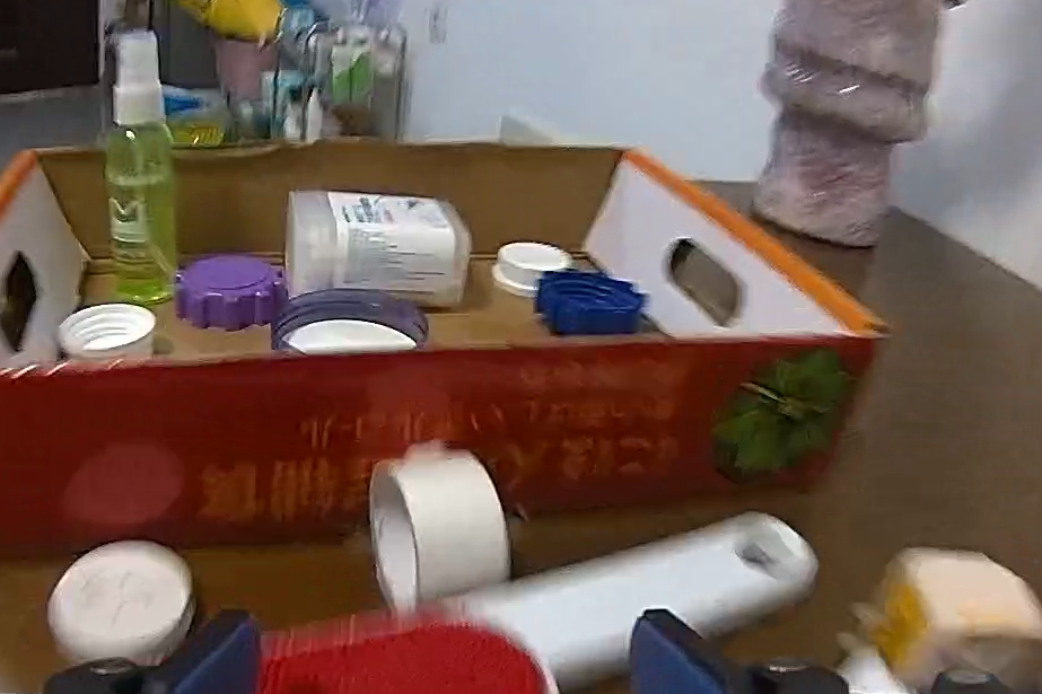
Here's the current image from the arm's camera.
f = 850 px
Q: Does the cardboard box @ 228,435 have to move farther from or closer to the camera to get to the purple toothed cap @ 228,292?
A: farther
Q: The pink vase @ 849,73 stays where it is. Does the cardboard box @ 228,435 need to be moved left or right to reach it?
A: right
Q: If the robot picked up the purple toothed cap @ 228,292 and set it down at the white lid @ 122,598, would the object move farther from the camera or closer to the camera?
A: closer
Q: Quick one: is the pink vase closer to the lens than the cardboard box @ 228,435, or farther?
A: farther
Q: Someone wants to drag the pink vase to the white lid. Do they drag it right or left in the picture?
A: left
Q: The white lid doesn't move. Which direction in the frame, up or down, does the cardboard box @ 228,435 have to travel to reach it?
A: down
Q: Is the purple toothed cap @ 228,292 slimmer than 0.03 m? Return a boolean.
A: False
